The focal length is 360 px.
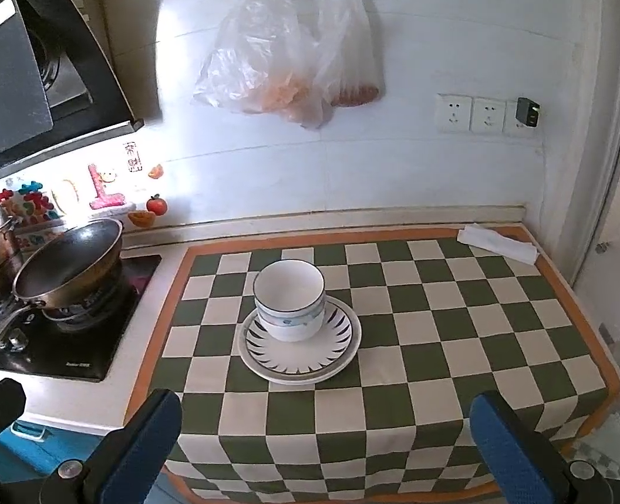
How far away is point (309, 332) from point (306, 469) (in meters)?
0.233

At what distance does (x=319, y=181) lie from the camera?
863 mm

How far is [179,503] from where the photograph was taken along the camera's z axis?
80.7cm

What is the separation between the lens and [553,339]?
21.99 inches

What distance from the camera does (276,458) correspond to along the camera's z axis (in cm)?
50.3

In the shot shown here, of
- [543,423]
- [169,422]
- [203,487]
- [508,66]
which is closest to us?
[169,422]

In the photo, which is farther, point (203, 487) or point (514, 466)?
point (203, 487)

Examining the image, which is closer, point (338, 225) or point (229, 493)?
point (229, 493)

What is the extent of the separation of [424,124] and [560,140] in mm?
359

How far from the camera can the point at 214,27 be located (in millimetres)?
639

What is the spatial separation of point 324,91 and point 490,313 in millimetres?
534

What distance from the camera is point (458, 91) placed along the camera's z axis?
2.340 feet

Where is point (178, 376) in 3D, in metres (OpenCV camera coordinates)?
(-0.235, 0.214, 0.585)

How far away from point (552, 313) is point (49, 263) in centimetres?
116.4

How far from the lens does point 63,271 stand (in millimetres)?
764

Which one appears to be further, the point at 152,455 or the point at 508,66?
the point at 508,66

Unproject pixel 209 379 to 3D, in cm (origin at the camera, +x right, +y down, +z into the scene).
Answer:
(-17.3, 21.4, 57.5)

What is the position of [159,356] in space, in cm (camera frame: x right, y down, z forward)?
(-28.6, 19.1, 62.4)

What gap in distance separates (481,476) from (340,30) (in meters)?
0.879

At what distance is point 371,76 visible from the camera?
0.678m

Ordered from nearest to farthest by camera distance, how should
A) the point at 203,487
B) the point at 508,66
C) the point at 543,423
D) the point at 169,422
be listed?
the point at 169,422 < the point at 543,423 < the point at 203,487 < the point at 508,66

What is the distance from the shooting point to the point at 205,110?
754 millimetres

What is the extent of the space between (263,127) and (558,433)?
0.890 meters
